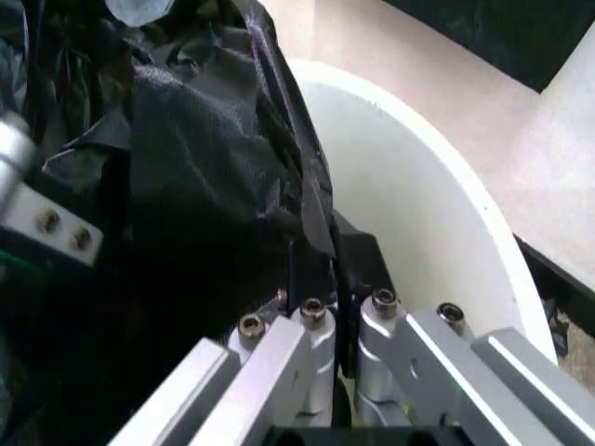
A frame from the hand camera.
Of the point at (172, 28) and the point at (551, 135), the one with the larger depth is the point at (551, 135).
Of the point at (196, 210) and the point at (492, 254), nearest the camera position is the point at (196, 210).
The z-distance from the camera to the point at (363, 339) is 9.0 cm.
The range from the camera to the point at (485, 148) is 40.4 cm.
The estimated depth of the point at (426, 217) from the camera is 20.5 cm.
